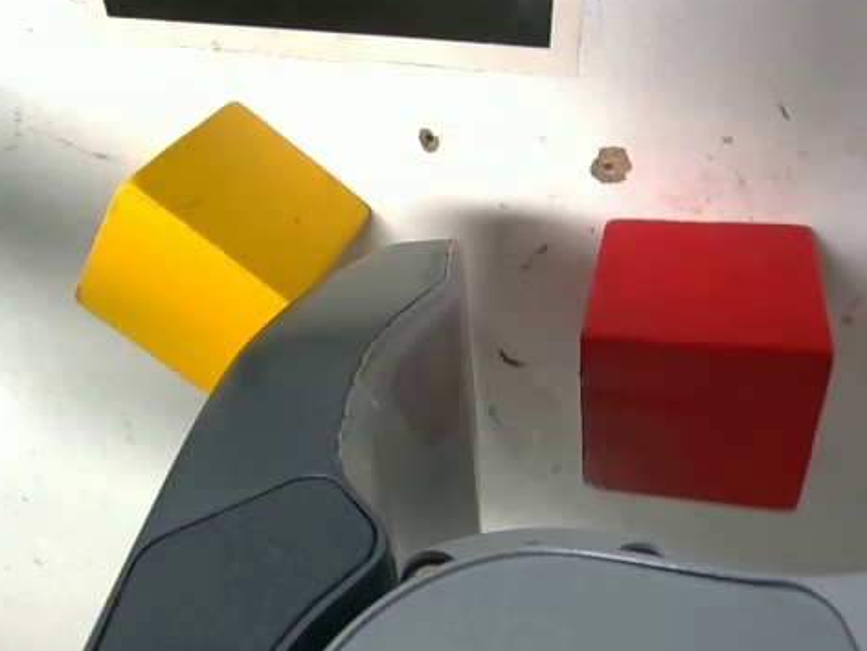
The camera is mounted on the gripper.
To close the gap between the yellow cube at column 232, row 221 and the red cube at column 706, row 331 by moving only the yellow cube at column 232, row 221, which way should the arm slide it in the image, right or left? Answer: right
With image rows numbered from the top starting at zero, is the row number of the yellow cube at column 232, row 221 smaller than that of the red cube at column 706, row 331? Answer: yes
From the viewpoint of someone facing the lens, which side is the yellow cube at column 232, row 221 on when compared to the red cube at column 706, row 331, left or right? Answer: right
